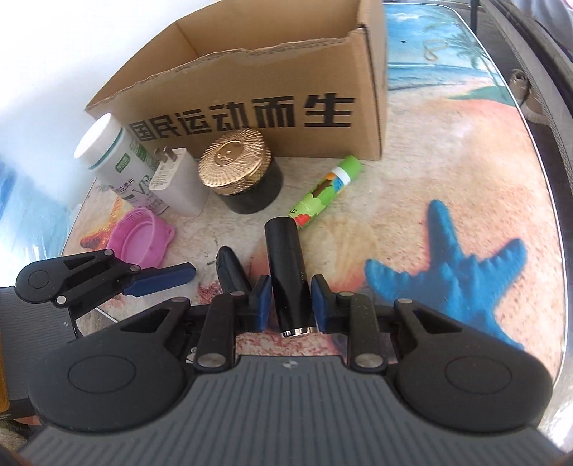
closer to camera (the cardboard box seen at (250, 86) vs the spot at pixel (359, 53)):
spot at pixel (359, 53)
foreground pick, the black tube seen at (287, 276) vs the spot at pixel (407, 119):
black tube seen at (287, 276)
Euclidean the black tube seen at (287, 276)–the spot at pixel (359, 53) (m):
0.126
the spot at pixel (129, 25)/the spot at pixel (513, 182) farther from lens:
spot at pixel (129, 25)
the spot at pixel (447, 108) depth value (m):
0.205
